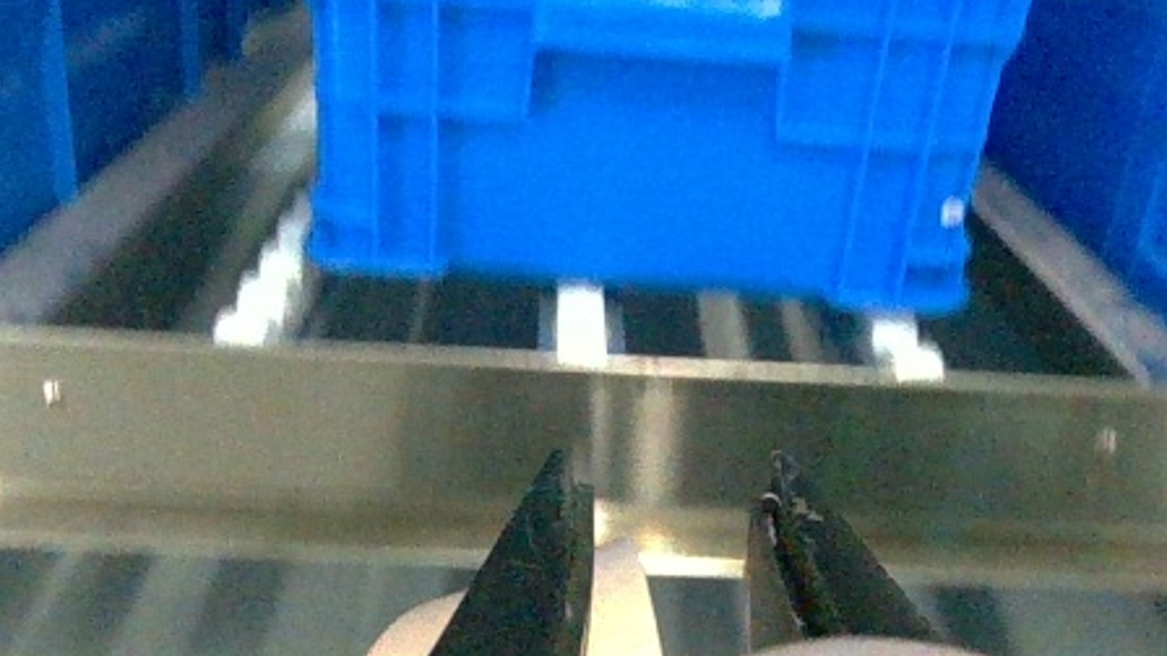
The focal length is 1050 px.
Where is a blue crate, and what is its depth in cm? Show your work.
Position in the image: (610, 63)
Edge pixels: (315, 44), (990, 93)
Size in the image = √((990 − 315)² + (93 − 44)²) = 677 px
Real size ≈ 29.4 cm
Distance = focal length × real size / size in the image = 1050 × 29.4 / 677 = 45.6 cm
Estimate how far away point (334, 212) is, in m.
0.48
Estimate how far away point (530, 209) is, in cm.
48.2
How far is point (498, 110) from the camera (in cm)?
46.1
